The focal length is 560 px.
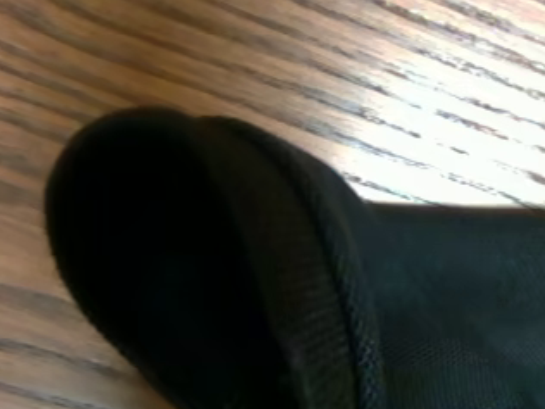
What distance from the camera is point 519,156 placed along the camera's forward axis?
95mm

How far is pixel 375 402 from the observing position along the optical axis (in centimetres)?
7.4

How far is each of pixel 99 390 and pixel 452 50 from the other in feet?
0.277

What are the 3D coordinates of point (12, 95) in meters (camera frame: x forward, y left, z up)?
(0.094, 0.040, 0.017)

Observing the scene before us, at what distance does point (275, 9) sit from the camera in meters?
0.093

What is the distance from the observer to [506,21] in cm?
9.3

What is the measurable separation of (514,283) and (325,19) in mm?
56

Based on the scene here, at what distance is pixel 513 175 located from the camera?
0.314ft

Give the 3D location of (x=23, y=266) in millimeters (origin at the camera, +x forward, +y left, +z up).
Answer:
(97, 41, -10)

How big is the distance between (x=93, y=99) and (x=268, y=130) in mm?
28

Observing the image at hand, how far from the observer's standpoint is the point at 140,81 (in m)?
0.093

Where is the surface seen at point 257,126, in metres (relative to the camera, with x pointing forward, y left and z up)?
(0.095, 0.002, 0.013)

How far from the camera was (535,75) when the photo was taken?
9.4 cm

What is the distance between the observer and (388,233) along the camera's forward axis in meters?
0.095

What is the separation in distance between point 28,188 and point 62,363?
3.0cm

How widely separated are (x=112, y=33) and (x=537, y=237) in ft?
0.259

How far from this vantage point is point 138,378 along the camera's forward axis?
0.324ft

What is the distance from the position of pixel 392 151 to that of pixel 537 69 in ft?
0.095
